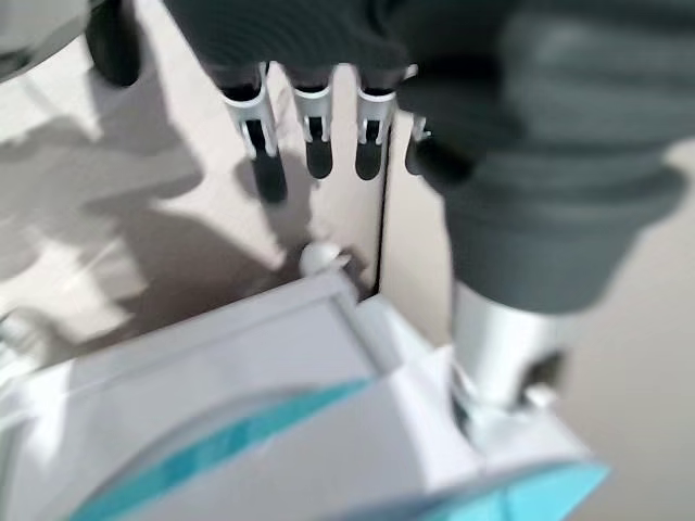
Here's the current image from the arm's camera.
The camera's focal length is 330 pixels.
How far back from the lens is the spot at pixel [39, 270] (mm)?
The camera is 490 mm from the spot at pixel [39, 270].
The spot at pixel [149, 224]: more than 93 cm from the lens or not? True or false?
False
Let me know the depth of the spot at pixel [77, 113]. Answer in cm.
The camera is 43.5 cm from the spot at pixel [77, 113].
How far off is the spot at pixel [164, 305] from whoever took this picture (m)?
I'd say 0.595 m.
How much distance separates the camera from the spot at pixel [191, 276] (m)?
The spot at pixel [191, 276] sits about 0.595 m away.
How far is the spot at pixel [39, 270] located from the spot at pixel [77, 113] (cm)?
Roughly 23.0 cm in a straight line.
